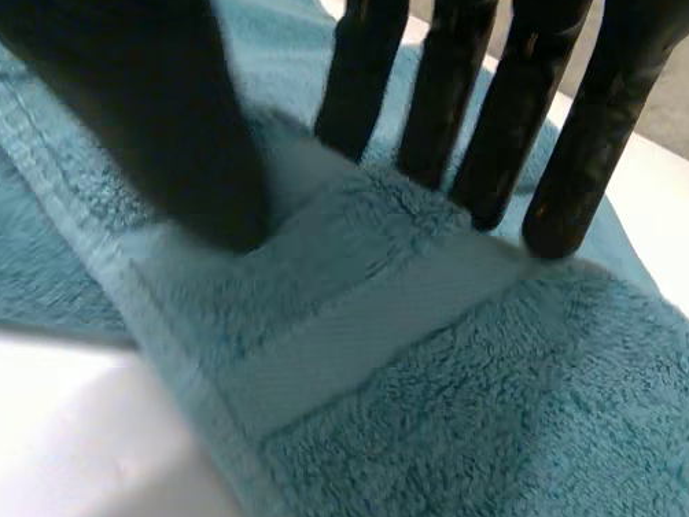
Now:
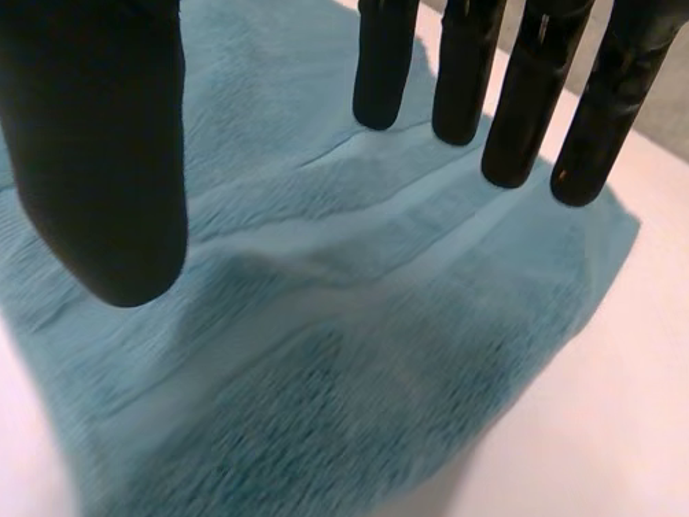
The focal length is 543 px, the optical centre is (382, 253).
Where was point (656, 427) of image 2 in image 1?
out of view
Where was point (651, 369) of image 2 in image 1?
out of view
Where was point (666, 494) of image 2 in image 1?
out of view
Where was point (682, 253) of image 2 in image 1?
out of view
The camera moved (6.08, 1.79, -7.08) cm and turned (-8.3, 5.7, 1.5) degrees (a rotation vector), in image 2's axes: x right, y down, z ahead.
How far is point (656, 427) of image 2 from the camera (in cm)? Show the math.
Same point in image 1: out of view, so can't triangulate
Estimated depth ≈ 25.8 cm
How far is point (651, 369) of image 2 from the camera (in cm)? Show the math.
Same point in image 1: out of view, so can't triangulate
Estimated depth ≈ 28.9 cm
